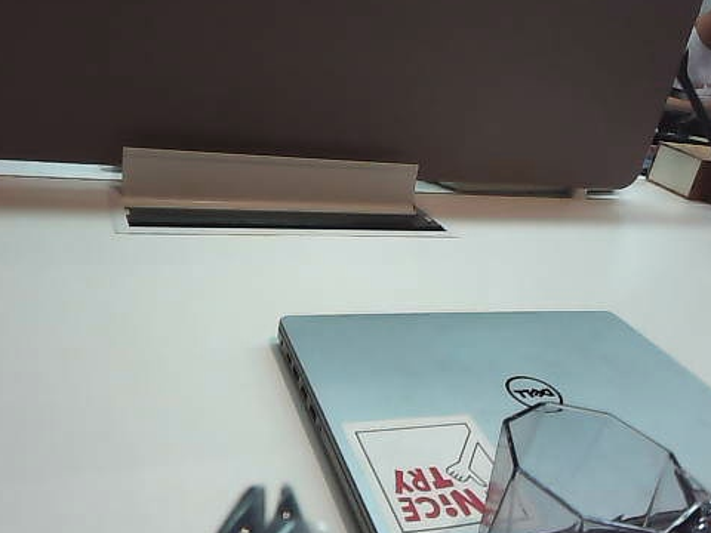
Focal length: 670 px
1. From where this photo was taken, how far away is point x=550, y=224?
about 914 mm
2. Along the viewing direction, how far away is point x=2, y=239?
about 596 mm
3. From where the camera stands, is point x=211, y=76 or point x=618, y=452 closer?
point x=618, y=452
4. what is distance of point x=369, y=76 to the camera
about 814 mm
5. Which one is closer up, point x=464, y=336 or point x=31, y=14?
point x=464, y=336
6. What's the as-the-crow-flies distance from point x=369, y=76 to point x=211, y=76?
about 193 mm
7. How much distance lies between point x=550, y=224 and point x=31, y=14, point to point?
about 667 mm
